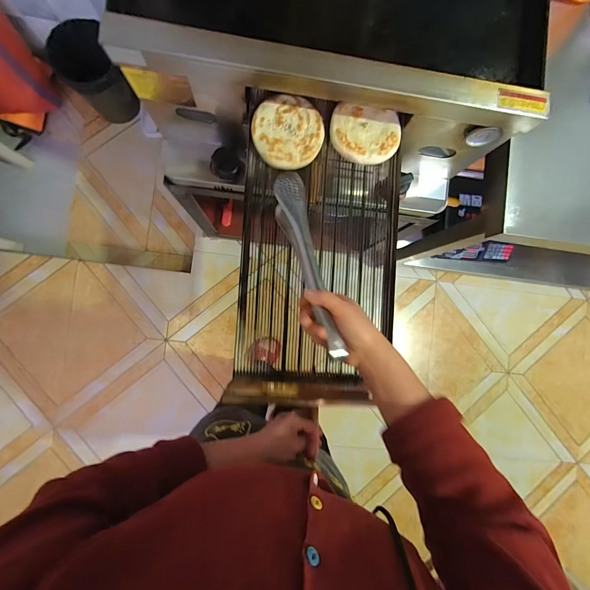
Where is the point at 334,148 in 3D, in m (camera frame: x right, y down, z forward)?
(0.069, -0.258, 0.532)

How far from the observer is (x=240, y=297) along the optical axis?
514mm

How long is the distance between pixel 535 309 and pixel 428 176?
1.072 meters

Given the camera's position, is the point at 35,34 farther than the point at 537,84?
Yes

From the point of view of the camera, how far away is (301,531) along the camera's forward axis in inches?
9.14

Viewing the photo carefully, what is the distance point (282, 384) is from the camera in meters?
0.469

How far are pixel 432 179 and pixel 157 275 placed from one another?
3.479 feet

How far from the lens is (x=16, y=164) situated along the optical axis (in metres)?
1.246

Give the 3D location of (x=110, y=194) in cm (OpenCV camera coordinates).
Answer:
(-82.6, -44.8, 134.6)

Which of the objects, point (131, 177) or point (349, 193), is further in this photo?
point (131, 177)

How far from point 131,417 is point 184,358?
0.294 metres

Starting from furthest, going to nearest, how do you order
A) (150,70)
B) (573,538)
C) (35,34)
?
(573,538), (35,34), (150,70)

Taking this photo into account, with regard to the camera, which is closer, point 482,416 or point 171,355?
point 171,355

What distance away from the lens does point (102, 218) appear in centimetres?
131.9

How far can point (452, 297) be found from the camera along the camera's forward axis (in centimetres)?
135.8

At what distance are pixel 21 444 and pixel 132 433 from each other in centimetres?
39.2

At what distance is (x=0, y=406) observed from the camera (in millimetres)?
1187

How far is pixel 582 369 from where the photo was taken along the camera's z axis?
1395 millimetres

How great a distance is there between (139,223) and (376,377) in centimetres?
133.8

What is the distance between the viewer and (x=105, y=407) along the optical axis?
1.170m

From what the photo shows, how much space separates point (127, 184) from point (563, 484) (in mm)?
2417

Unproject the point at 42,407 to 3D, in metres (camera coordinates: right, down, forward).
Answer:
(-0.964, 0.428, 1.150)

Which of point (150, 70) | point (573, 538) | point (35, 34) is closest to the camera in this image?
point (150, 70)
